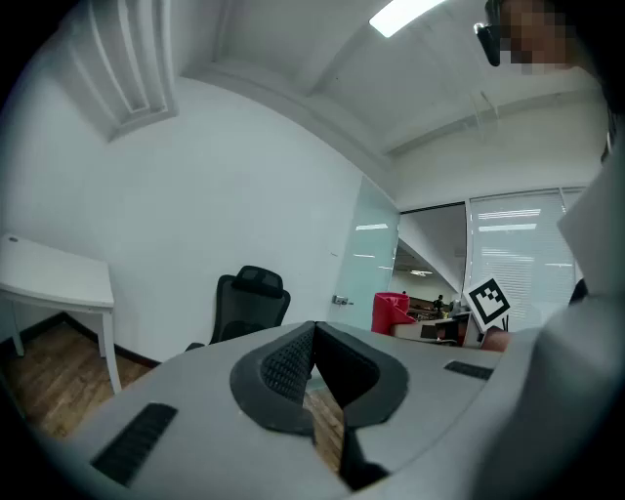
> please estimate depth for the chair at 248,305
Its depth is about 964 mm.
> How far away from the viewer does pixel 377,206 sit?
Maybe 1747 mm.
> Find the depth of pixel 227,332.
It's 851 mm away.
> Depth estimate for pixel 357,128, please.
The depth is 1792 mm.
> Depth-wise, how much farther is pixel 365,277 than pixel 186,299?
My estimate is 767 mm.
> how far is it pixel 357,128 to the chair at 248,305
Roughly 2623 mm.
